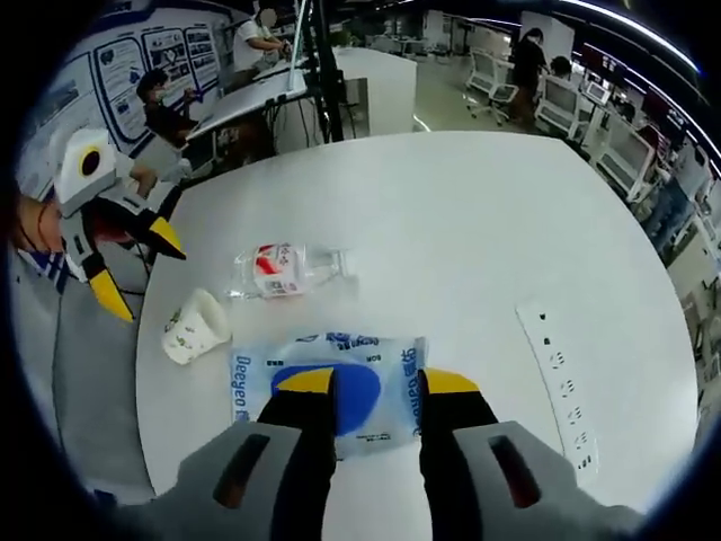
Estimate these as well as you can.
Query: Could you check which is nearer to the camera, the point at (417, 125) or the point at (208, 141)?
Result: the point at (208, 141)
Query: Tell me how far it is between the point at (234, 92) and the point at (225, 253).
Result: about 56.0cm
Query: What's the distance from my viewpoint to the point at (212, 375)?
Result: about 21.4cm
